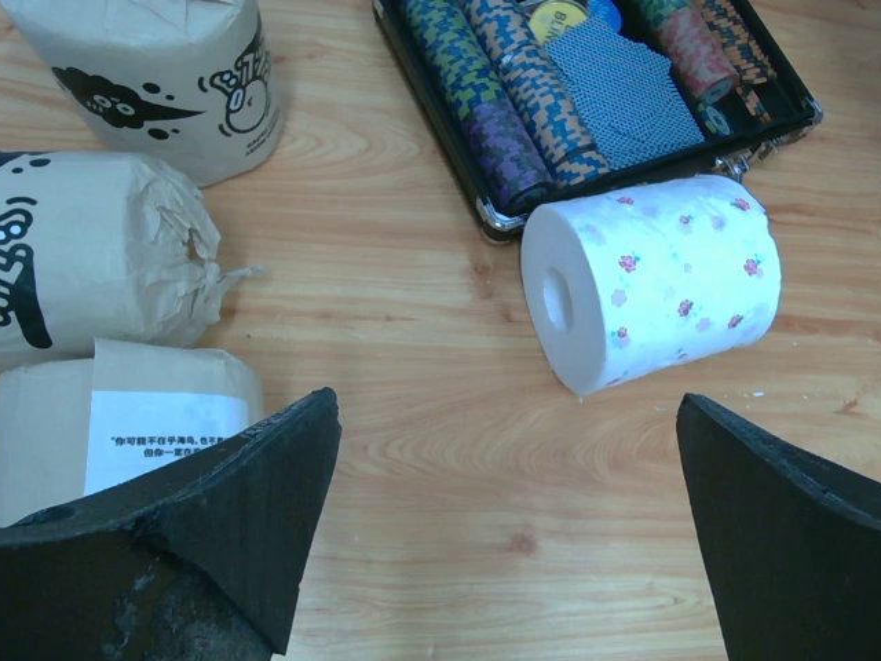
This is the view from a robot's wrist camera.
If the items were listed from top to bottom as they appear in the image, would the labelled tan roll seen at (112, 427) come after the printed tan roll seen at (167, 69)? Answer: yes
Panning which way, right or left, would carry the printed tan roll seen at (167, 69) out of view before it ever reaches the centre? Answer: right
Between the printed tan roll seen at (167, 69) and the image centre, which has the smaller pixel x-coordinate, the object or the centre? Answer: the object
